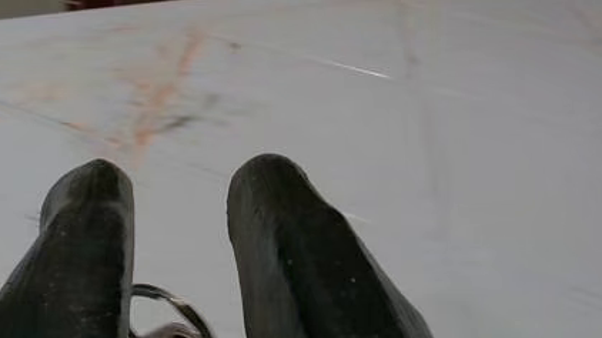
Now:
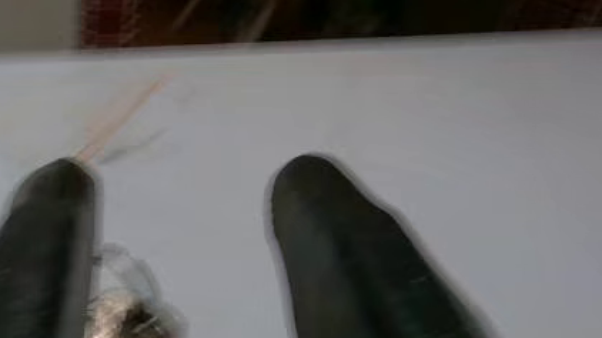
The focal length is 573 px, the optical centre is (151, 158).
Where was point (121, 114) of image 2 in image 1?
[166, 78]
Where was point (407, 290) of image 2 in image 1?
on the gripper
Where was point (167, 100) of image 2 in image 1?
[210, 59]
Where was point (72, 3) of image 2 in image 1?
out of view
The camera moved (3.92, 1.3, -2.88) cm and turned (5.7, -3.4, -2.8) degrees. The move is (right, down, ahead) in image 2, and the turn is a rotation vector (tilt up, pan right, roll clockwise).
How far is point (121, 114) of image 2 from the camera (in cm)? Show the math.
Match in image 1: (166, 78)
Lens distortion: small
Without the rotation = (166, 78) rotated by (-5.7, 3.4, 2.8) degrees = (202, 137)
Shift in x = 202 - 121 = 81 px
Pixels from centre = 202 - 151 = 51 px
Depth = (focal length * move right - pixels from centre * move ahead) / shift = (573 * 3.92 - 51 * (-2.88)) / 81 = (2246.16 - (-146.88)) / 81 = 2393.04 / 81 = 29.5 cm
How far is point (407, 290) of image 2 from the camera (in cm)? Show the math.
Match in image 1: it moves with the camera, so can't triangulate
Depth by eye ≈ 6.4 cm
